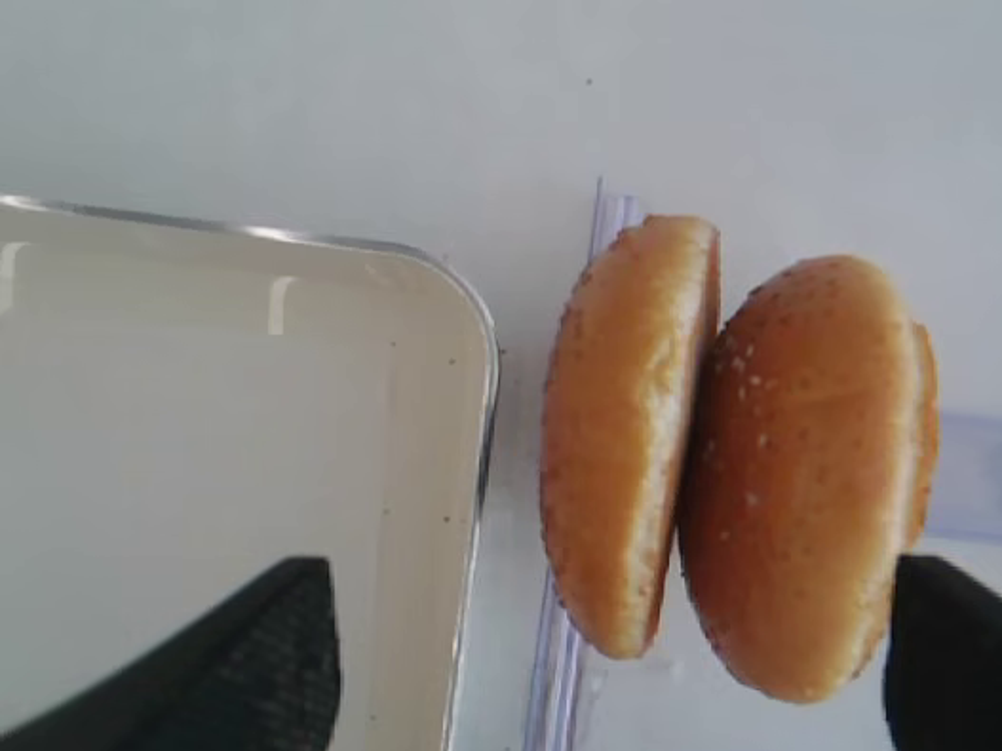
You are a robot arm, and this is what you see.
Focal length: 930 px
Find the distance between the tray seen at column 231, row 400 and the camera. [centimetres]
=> About 25.3 centimetres from the camera.
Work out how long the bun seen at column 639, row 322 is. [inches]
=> 3.1 inches end to end.
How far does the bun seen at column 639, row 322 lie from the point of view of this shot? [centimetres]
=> I'd estimate 15.9 centimetres.
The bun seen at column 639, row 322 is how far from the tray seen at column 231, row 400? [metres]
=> roughly 0.143 metres
